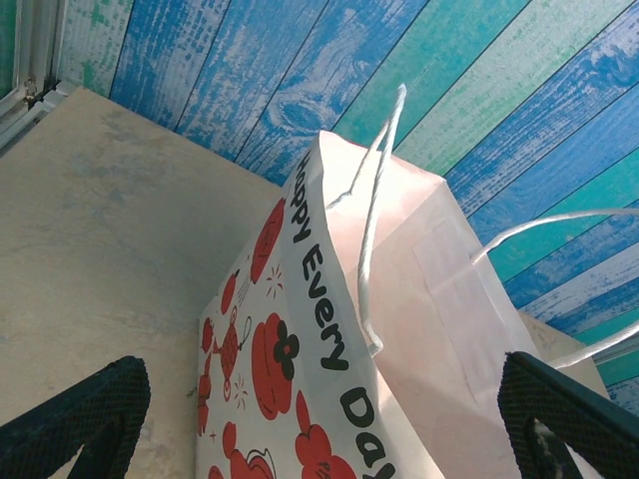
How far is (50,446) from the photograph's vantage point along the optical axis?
63 millimetres

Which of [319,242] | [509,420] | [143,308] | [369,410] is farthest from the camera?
[143,308]

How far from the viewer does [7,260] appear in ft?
1.12

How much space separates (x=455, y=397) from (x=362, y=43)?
409mm

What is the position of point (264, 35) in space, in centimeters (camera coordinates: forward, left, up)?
(47.2, 7.0, 24.9)

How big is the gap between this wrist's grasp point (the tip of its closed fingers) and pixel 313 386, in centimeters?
9.5

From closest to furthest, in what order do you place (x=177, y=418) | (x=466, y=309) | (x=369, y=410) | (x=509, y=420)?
(x=509, y=420)
(x=369, y=410)
(x=466, y=309)
(x=177, y=418)

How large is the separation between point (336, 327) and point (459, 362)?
136mm

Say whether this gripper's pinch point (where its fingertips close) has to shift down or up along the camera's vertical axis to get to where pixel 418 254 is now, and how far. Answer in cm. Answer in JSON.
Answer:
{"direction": "up", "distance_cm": 2.1}

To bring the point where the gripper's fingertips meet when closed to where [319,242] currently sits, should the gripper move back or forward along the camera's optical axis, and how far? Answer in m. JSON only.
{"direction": "forward", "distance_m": 0.098}

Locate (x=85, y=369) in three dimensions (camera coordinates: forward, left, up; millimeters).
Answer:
(327, 200, -110)

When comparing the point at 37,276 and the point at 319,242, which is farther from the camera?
the point at 37,276

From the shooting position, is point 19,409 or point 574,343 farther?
point 574,343

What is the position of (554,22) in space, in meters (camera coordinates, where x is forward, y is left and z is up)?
(0.449, -0.272, 0.254)

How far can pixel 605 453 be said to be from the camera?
61 millimetres

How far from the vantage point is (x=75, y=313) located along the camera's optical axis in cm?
34.7

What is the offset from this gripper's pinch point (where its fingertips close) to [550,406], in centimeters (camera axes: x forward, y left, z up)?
(-2.1, -4.4, 0.1)

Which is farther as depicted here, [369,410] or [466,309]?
[466,309]

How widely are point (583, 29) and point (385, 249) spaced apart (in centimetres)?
37.7

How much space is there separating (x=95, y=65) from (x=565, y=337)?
1014 mm

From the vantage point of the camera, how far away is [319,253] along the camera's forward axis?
192 millimetres

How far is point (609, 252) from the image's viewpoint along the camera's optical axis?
2.322 ft

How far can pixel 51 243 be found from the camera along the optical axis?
1.214ft

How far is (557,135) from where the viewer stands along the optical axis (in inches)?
21.63

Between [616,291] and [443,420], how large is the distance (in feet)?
2.38

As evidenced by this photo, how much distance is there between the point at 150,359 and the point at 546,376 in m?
0.36

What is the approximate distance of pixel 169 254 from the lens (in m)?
0.43
